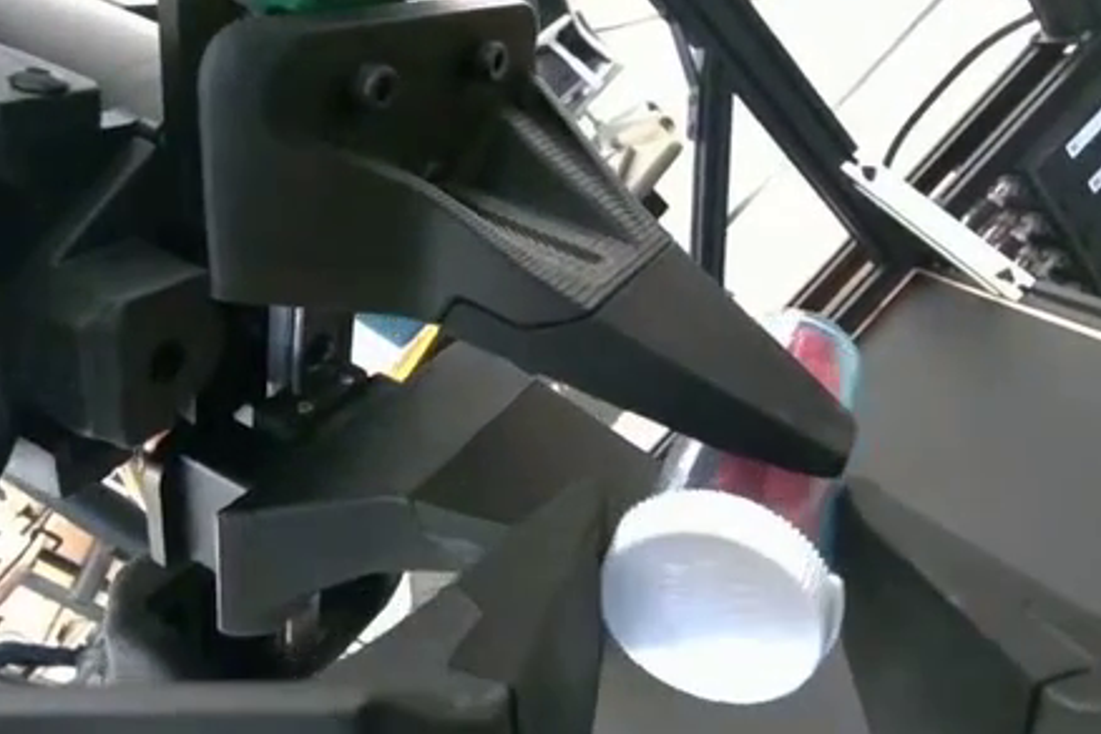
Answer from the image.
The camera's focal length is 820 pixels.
With the gripper opened to 0.4 inches, will the white cap at x=725, y=594 fit between the fingers? Format: JSON
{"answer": false}

Give the depth of the white cap at x=725, y=594 relative to the camera. Use inches. Round it. Format: JSON
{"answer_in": 3}

